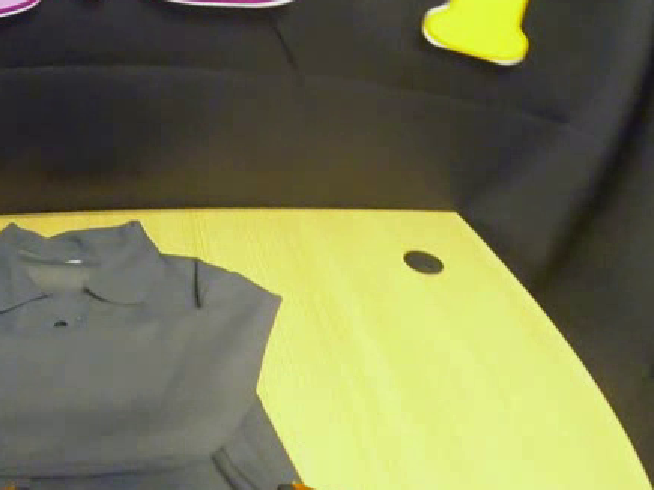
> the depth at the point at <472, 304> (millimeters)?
around 595 millimeters
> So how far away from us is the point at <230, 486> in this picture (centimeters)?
around 30.3 centimeters
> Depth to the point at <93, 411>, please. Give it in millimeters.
around 321 millimeters
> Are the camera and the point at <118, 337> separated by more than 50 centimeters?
no
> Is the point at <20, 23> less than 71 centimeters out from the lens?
yes
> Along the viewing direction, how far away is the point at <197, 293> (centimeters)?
around 48.7 centimeters
